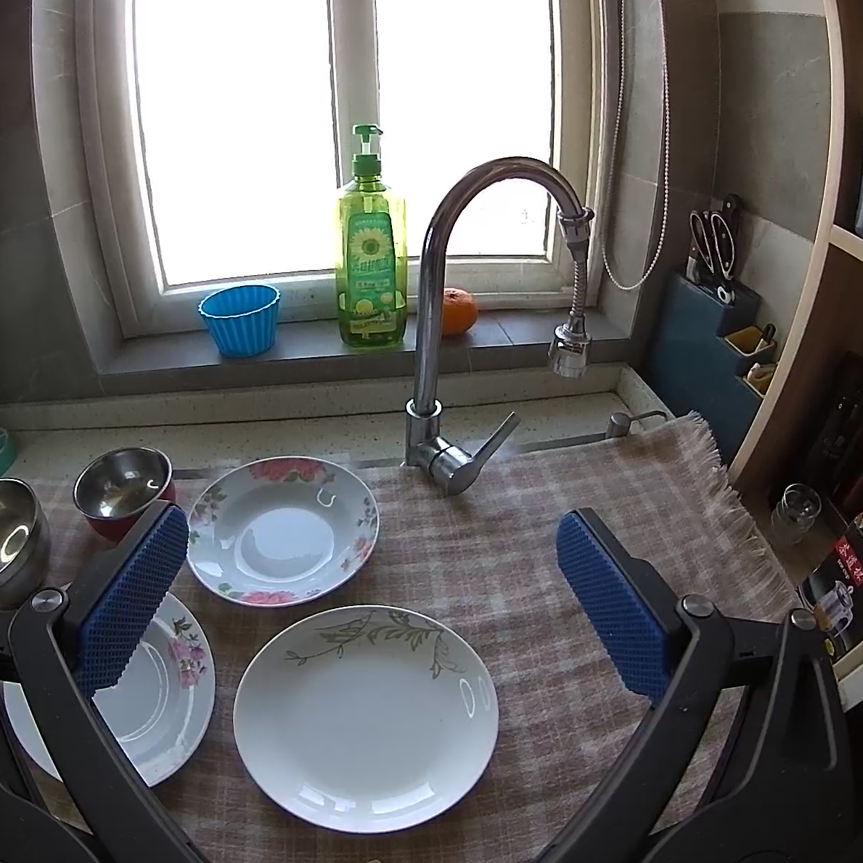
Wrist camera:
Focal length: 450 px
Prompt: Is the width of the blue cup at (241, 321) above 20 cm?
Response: No.

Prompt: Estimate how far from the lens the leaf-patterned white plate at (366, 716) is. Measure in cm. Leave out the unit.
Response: 25.8

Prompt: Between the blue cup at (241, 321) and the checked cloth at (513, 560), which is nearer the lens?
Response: checked cloth

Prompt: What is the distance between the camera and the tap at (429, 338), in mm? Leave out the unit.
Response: 402

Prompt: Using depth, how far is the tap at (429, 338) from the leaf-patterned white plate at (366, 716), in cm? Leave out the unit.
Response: 32.1

